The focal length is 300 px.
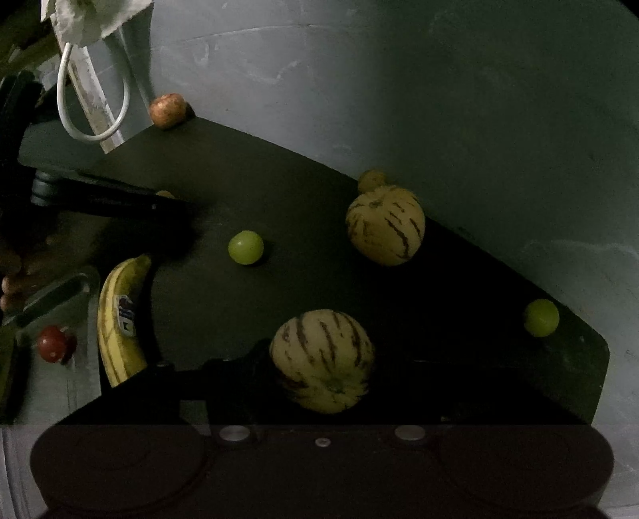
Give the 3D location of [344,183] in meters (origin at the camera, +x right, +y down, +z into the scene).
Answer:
(0.018, -0.085, 0.271)

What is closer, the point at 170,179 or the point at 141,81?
the point at 170,179

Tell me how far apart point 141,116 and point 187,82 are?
1.157 feet

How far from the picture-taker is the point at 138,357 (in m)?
0.156

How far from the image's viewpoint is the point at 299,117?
27.0 centimetres

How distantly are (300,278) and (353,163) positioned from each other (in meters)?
0.126

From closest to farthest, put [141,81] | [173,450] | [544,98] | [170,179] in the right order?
1. [173,450]
2. [544,98]
3. [170,179]
4. [141,81]

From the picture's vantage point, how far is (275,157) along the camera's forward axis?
306 mm

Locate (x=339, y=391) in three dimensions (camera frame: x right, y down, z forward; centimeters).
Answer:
(0.6, 4.8, 11.7)

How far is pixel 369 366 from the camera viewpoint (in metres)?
0.121

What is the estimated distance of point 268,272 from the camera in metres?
0.214

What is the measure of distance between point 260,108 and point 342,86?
0.432 feet

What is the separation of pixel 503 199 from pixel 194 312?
0.762 feet

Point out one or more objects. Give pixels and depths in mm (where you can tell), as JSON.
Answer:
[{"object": "banana", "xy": [120, 319], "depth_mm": 163}, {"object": "small brown fruit", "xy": [372, 180]}, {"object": "small red fruit", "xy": [53, 343]}, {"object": "striped yellow melon", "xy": [322, 359], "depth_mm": 114}]

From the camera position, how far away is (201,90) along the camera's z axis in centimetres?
35.7

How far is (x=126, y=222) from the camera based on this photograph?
26.8cm

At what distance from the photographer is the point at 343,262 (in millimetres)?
214
